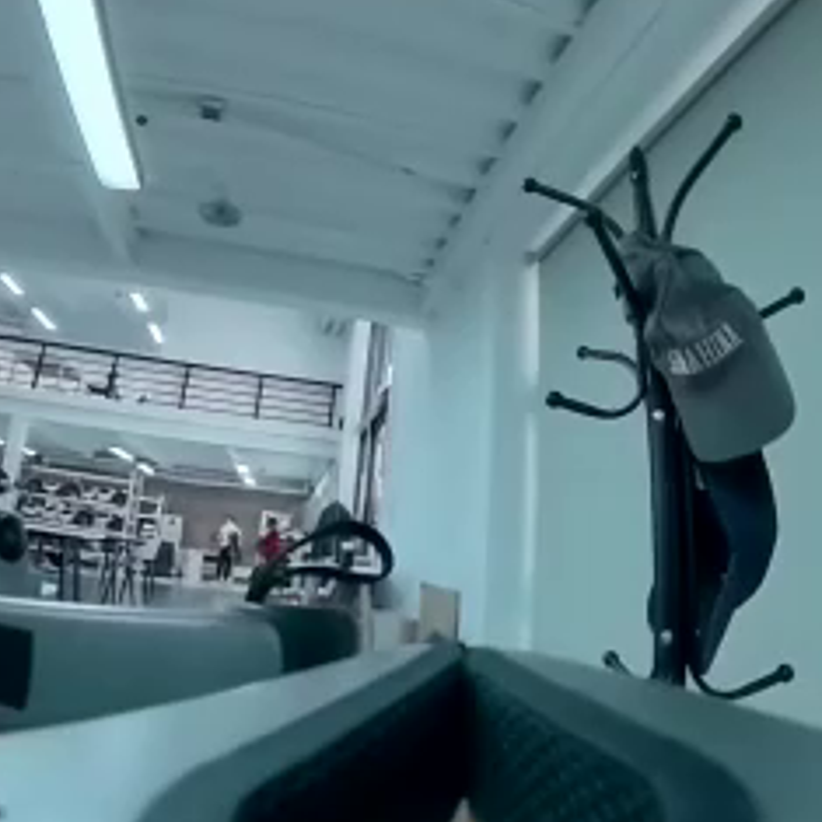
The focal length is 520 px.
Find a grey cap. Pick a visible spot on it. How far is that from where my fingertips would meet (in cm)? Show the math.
Where the fingertips would meet: at (450, 643), depth ≈ 10.7 cm
Grey cap: at (718, 358), depth ≈ 48.2 cm
Forward = object depth - fingertip depth = 48.2 - 10.7 = 37.5 cm
Right of the fingertips ≈ 23.5 cm
Down from the fingertips ≈ -8.9 cm
Total distance = √(forward² + right² + down²) = √(37.5² + 23.5² + (-8.9)²) = 45.1 cm
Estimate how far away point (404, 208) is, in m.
2.697
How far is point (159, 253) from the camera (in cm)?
280.5
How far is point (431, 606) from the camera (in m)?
2.545
